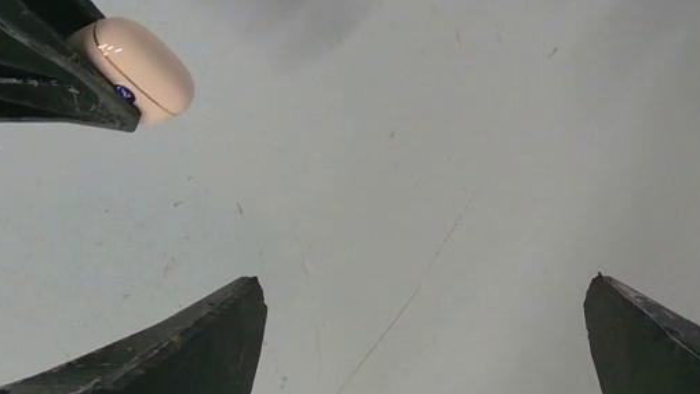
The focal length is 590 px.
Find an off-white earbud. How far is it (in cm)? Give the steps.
Location: (119, 46)
Edges: (115, 85), (162, 42)
Size in the image = √((162 − 115)² + (85 − 42)²) = 64 px
Physical size ≈ 2.8 cm
Distance = focal length × physical size / size in the image = 590 × 2.8 / 64 = 25.8 cm
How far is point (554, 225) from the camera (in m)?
0.395
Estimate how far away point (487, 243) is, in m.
0.388
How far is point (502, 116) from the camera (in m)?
0.400
